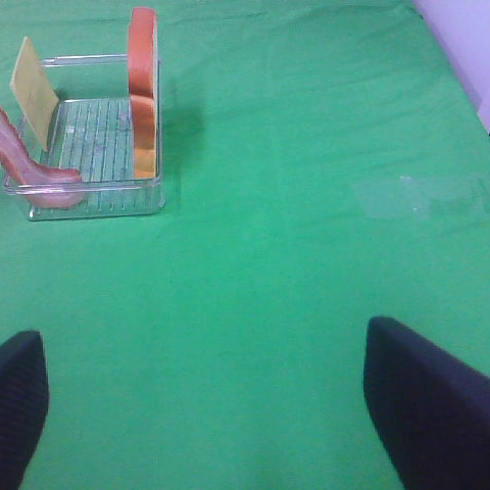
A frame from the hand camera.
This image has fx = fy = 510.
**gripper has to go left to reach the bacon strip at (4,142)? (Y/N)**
Y.

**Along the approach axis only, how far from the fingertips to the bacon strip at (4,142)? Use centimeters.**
The bacon strip at (4,142) is 33 centimeters ahead.

